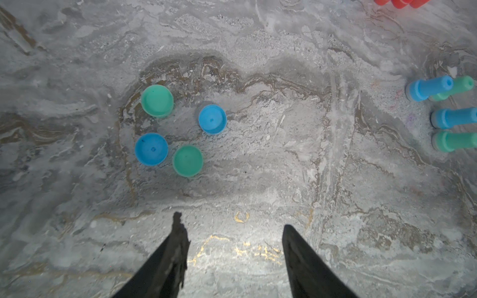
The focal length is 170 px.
Prompt: Is the pixel column number of the blue cap at x=151, y=149 higher than that of the image's centre column?
1: yes
2: no
Response: 2

Prompt: As the camera sees it, are both 'the gripper isn't right of the teal round plastic cap at x=156, y=97' and 'the teal round plastic cap at x=156, y=97 isn't left of the gripper' true?
1: no
2: yes
Response: 1

Prompt: In OpenGL-style texture coordinates with v = 0 at the bottom of the image, which has the smaller v, the blue cap at x=151, y=149 or the teal round plastic cap at x=156, y=97?
1: the teal round plastic cap
2: the blue cap
Response: 2

Prompt: Tapping the teal round plastic cap at x=156, y=97 on its right edge sends it which way, away from the centre or toward the centre of the image?
1: toward the centre
2: away from the centre
Response: 2

